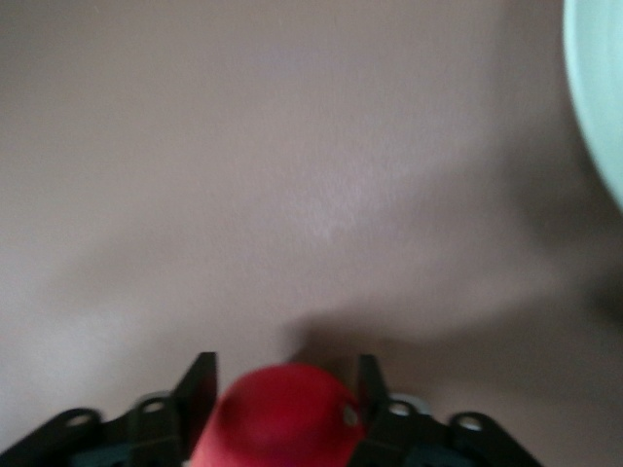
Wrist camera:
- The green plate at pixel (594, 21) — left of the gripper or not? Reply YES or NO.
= NO
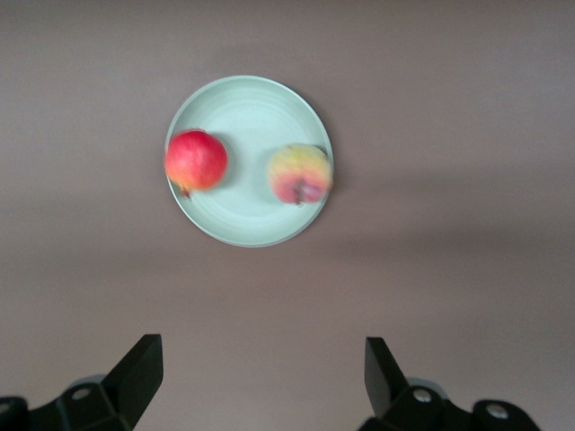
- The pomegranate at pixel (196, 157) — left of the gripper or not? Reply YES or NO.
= YES
